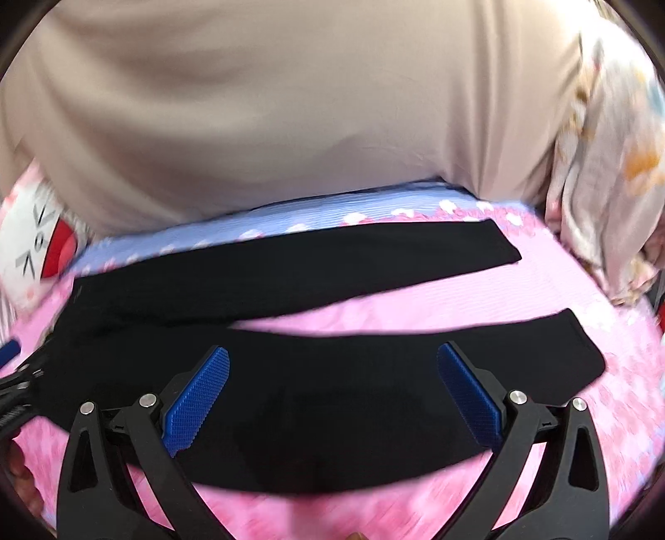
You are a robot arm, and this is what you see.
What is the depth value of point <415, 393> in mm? 209
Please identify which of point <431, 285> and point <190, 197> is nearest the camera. point <431, 285>
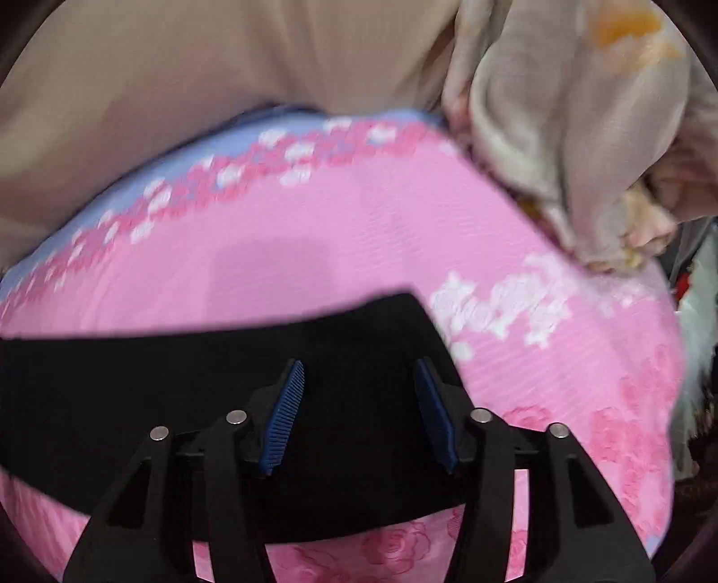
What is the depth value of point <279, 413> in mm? 86
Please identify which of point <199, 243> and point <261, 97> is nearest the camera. point <199, 243>
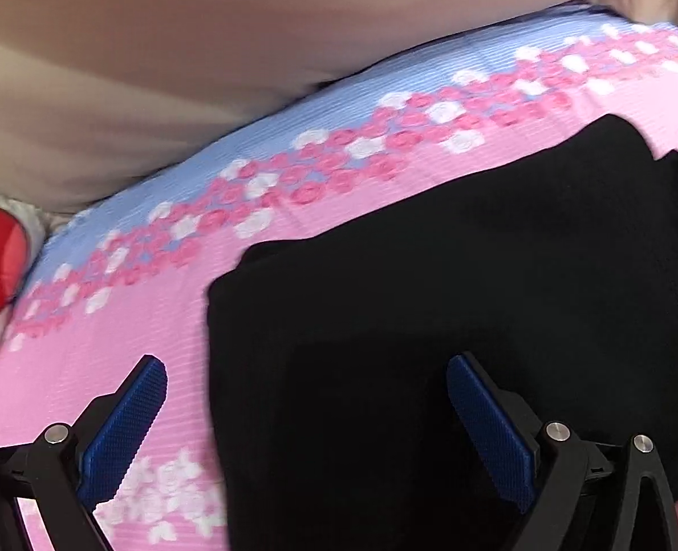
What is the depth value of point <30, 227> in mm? 412
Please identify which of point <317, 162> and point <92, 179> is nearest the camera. point <317, 162>
